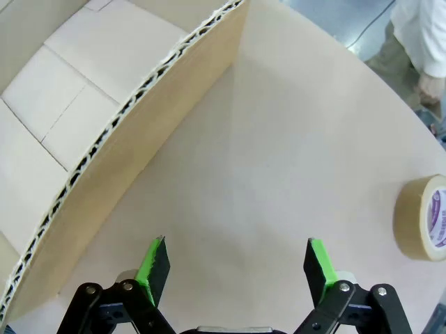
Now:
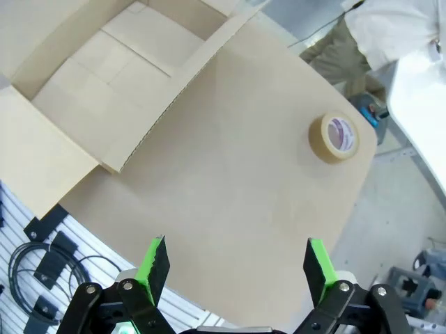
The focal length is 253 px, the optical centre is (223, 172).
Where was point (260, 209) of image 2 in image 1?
out of view
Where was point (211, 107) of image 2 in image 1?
[222, 180]
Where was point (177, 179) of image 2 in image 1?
hidden
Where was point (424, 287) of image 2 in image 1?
out of view
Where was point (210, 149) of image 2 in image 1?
[218, 265]
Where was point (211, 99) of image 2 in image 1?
[222, 164]
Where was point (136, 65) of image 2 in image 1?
[86, 102]
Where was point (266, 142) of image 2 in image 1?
[325, 242]
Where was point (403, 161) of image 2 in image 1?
out of view
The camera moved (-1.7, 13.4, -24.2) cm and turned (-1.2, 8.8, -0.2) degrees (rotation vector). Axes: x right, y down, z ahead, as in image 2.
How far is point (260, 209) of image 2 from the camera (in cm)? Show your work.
Match in image 1: out of view, so can't triangulate
Depth ≈ 49.3 cm
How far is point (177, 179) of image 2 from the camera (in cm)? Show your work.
Match in image 1: hidden, so can't triangulate
Depth ≈ 46.1 cm
